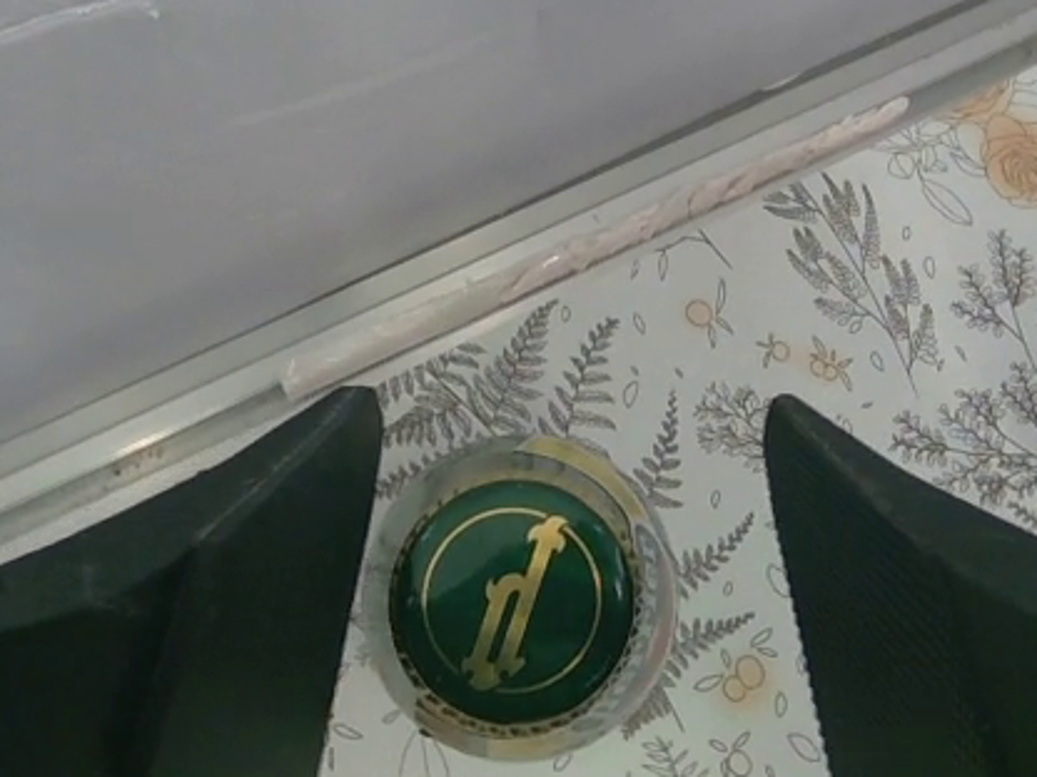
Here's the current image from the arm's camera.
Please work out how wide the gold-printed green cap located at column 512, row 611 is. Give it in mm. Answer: around 25 mm
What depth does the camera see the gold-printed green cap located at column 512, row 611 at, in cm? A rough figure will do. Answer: around 10 cm
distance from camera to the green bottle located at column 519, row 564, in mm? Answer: around 101 mm
